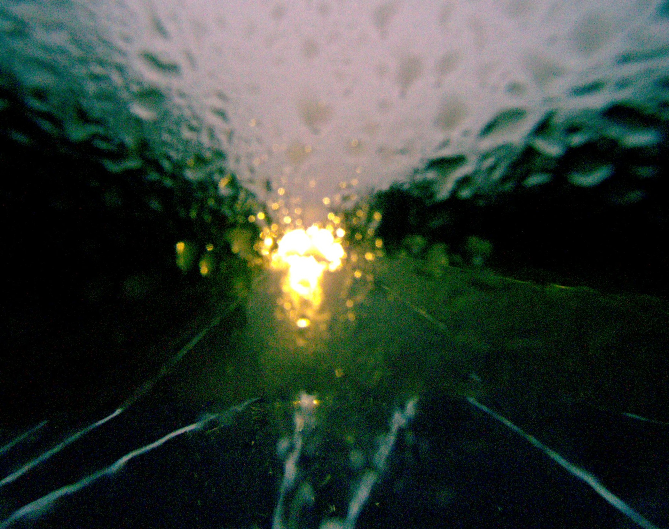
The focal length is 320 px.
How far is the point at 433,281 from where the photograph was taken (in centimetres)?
1108

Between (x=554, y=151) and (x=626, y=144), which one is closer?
(x=626, y=144)

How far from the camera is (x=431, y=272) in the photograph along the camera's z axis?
536 inches

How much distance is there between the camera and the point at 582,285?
10444 mm

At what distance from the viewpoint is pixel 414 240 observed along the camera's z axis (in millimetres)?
30163

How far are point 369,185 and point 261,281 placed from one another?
47.7 m

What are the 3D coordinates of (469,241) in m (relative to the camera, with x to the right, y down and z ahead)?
(8.34, -1.48, 20.78)

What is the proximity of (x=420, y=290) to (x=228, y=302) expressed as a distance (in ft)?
17.9

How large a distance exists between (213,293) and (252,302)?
1.67 metres

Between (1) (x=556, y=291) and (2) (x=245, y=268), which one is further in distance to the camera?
(2) (x=245, y=268)

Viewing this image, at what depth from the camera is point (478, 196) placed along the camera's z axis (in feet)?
72.4

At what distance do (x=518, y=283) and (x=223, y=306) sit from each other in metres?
8.61

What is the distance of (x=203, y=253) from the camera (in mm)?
19848

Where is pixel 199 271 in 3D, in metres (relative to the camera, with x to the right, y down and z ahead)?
(-7.77, 0.38, 17.57)

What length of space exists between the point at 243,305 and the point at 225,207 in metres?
10.5

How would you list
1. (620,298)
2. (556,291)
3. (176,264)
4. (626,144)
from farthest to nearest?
1. (176,264)
2. (626,144)
3. (556,291)
4. (620,298)

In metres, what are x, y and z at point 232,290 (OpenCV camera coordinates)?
(-3.25, 0.82, 9.78)

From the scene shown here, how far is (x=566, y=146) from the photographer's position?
14.7 meters

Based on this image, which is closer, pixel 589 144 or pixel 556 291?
pixel 556 291

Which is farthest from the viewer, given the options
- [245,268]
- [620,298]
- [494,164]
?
[494,164]

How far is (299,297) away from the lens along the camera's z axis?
8.30 metres

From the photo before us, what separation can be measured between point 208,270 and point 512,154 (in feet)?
62.6

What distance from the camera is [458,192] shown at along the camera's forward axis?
2465cm
